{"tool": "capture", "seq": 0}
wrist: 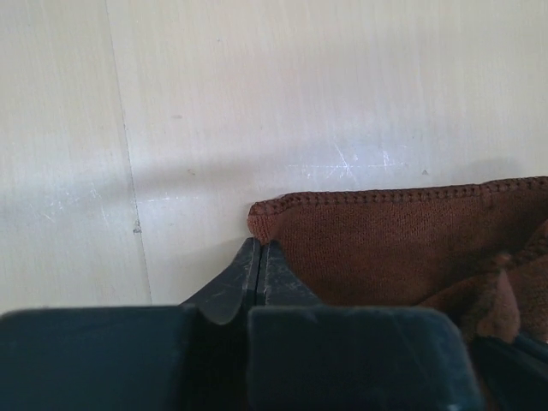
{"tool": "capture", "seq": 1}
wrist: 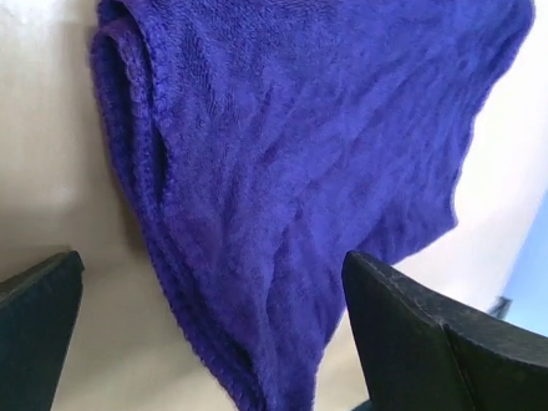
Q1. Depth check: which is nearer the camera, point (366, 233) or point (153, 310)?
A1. point (153, 310)

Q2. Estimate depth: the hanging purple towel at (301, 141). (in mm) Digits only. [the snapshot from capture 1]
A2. 199

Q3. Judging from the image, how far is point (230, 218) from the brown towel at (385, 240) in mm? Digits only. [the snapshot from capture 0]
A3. 70

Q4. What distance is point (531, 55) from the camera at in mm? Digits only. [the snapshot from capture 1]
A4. 420

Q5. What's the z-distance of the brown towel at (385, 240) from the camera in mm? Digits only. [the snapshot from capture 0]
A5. 150

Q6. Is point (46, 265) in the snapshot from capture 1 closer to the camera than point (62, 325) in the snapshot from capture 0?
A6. no

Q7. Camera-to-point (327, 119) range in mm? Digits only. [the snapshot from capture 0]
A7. 152

